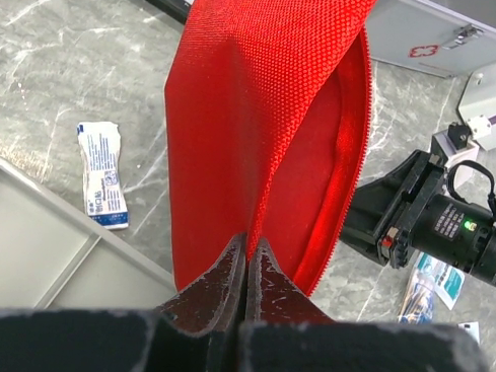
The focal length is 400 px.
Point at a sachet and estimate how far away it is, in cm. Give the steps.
Location: (101, 172)
Edges: (83, 177), (117, 174)
Apparent span = sqrt((117 - 83)**2 + (177 - 174)**2) = 34 px
Physical span ~ 2.5 cm
Depth = focal length * physical span / apparent span = 400 * 2.5 / 34 = 29.4 cm
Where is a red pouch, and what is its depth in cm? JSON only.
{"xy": [260, 104], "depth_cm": 11.7}
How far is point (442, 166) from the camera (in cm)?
35.5
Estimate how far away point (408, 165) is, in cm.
37.3
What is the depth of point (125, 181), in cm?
32.2
